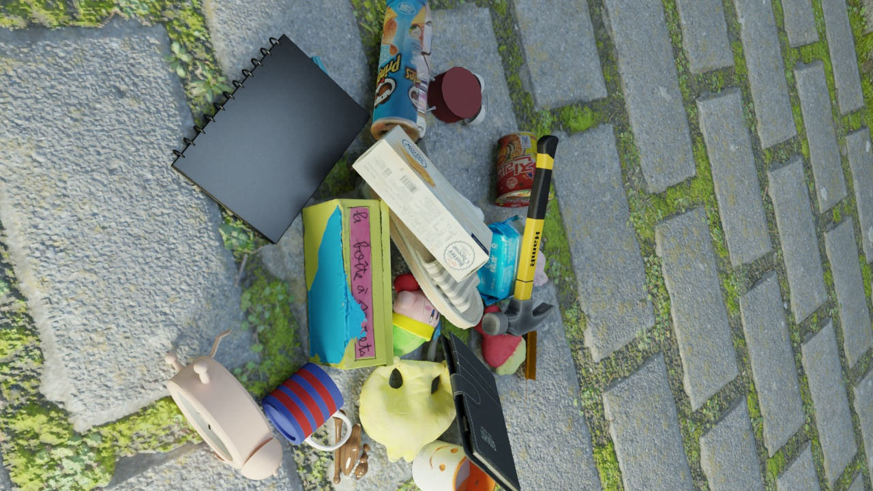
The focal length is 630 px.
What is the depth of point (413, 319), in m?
0.886
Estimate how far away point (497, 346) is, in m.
1.024
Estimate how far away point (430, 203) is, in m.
0.810
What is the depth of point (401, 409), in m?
0.883
